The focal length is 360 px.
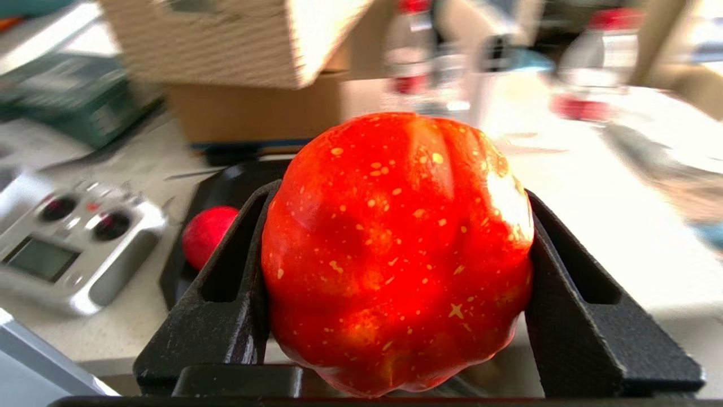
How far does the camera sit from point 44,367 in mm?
303

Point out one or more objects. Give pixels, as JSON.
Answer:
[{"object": "flat black tray", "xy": [186, 265]}, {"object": "brown cardboard box", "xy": [254, 107]}, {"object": "pale counter", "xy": [593, 225]}]

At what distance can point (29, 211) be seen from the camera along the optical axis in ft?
1.674
